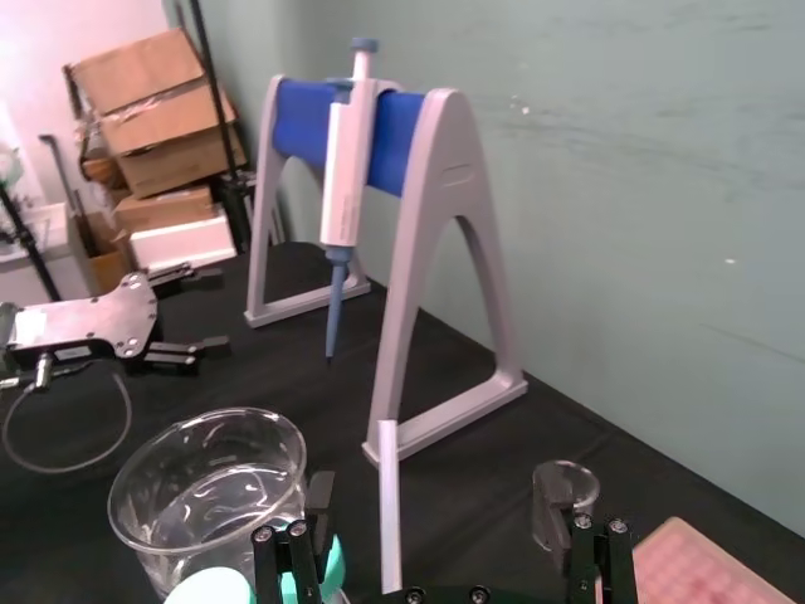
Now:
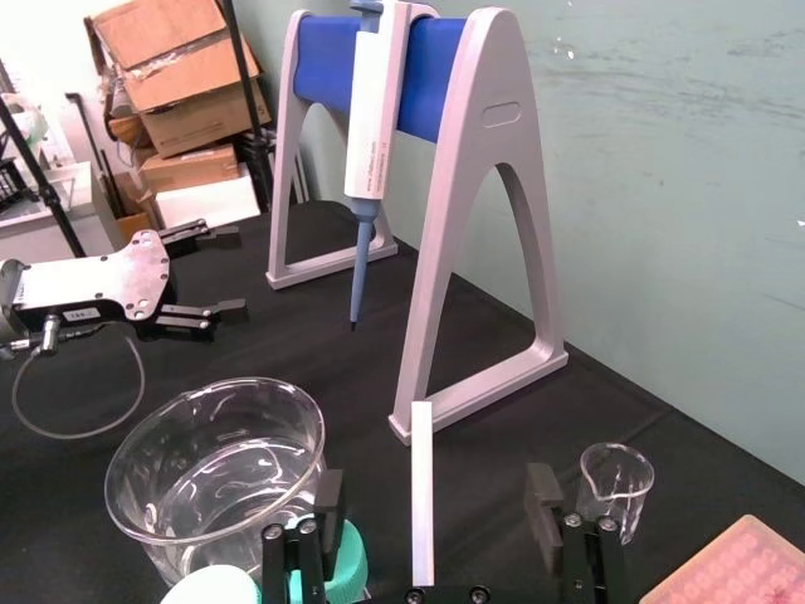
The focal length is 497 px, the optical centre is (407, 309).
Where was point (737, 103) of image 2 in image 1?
[669, 157]
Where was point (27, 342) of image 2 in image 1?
[15, 381]
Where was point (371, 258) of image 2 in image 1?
[345, 297]
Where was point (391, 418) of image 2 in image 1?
[365, 445]
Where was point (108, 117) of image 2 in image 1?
[83, 159]
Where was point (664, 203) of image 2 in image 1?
[613, 243]
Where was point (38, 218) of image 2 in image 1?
[12, 259]
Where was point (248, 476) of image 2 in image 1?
[235, 500]
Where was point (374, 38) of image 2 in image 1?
[346, 108]
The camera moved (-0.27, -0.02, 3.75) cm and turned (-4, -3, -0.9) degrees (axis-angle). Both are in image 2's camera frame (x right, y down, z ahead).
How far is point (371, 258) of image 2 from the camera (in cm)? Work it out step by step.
In image 1: (345, 297)
Lens distortion: small
With the camera's turn undone = (345, 297) rotated by (4, 3, 0.9) degrees = (372, 262)
Shift in y = 262 - 258 = 4 px, too small to triangulate
Depth: about 61.1 cm
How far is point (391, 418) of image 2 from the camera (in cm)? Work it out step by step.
In image 1: (365, 445)
Lens distortion: small
With the camera's turn undone = (365, 445) rotated by (4, 3, 0.9) degrees = (390, 408)
Shift in y = 408 - 418 = -10 px
Pixels from centre = 408 - 309 = 99 px
Depth = (focal length * move down - pixels from centre * move ahead) / shift = (497 * (-0.02) - 99 * 3.75) / (-10) = (-9.94 - 371.25) / (-10) = -381.19 / (-10) = 38.1 cm
